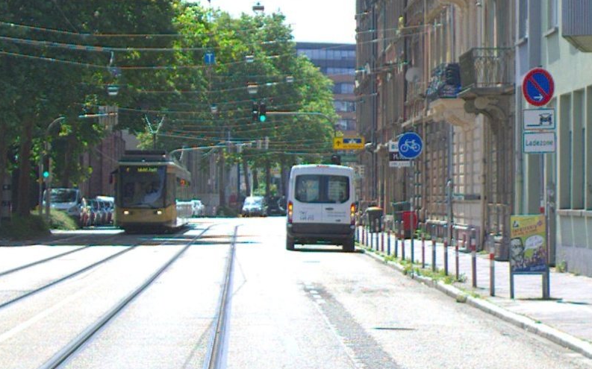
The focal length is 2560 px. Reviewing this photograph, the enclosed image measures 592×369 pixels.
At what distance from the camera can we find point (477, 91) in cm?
7367

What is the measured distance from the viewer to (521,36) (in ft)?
212

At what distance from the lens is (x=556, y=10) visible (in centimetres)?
5516

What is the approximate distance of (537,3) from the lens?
60.7 metres
